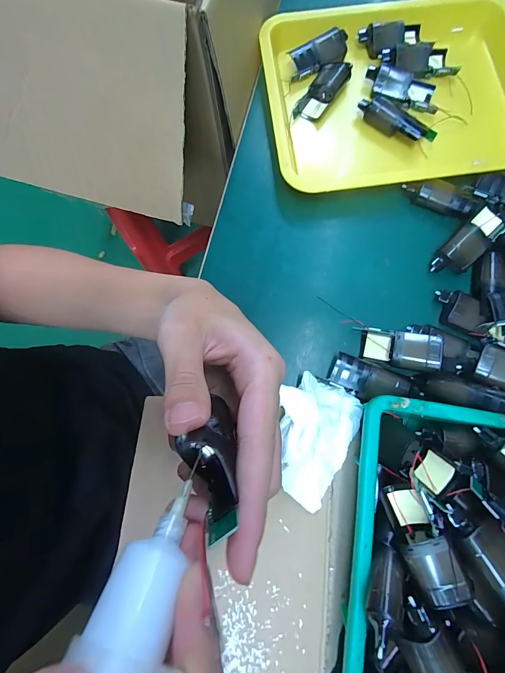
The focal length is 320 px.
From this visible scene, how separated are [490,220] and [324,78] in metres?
0.272

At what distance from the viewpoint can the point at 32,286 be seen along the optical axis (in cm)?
27.4

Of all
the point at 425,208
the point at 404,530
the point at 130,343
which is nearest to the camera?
the point at 404,530

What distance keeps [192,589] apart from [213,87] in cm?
41.2

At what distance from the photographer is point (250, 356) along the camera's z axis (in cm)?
16.3

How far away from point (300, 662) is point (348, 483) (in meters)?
0.153

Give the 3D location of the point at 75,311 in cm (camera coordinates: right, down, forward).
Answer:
(-14.9, -2.3, 27.4)

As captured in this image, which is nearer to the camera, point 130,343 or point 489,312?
point 489,312

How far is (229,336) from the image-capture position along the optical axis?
172 millimetres

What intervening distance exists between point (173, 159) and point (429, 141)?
314 mm

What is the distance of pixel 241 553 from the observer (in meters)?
0.110

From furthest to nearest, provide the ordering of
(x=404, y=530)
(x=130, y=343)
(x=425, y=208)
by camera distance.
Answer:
(x=130, y=343), (x=425, y=208), (x=404, y=530)

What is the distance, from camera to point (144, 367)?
48.0cm

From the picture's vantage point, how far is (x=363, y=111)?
38.1cm

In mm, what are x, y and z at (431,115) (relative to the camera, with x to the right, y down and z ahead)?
(228, -283, 379)

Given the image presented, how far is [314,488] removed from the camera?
302mm

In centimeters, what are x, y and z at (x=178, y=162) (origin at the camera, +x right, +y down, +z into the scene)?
(-7.8, -18.6, 33.0)

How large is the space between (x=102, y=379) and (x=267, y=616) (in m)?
0.316

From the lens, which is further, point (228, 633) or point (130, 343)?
point (130, 343)

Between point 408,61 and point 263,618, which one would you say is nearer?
point 263,618

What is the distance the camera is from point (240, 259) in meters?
0.375

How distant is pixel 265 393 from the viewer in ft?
0.491

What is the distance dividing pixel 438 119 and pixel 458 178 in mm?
91
